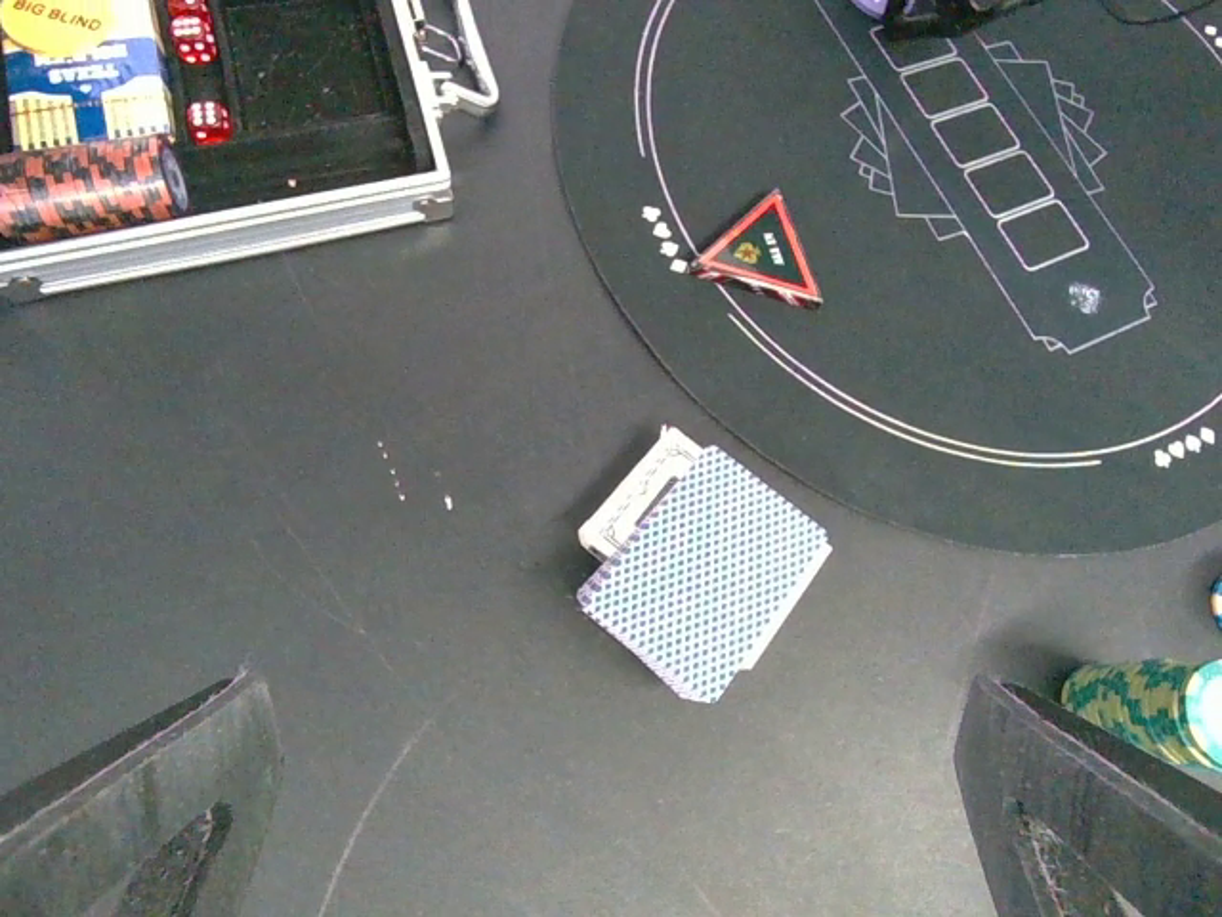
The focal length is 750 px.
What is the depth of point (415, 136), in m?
0.348
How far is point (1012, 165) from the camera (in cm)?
42.5
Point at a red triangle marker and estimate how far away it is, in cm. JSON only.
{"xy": [757, 256], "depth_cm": 37.7}
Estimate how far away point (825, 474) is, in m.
0.357
